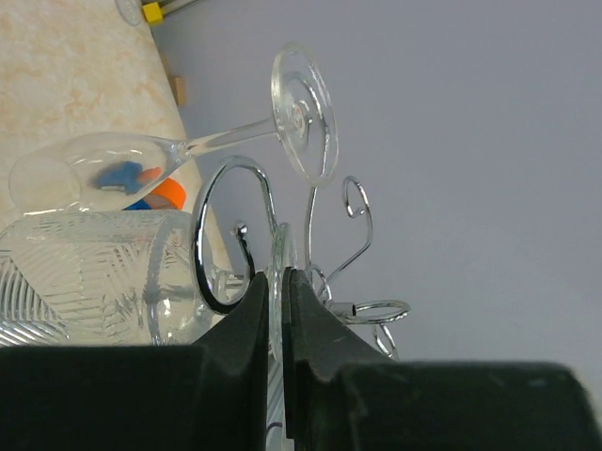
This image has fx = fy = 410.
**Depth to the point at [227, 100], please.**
74.8 centimeters

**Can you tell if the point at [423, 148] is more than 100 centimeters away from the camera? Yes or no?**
No

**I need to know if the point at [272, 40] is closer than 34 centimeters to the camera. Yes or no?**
No

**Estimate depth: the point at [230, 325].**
9.1 centimeters

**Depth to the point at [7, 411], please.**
3.0 centimeters

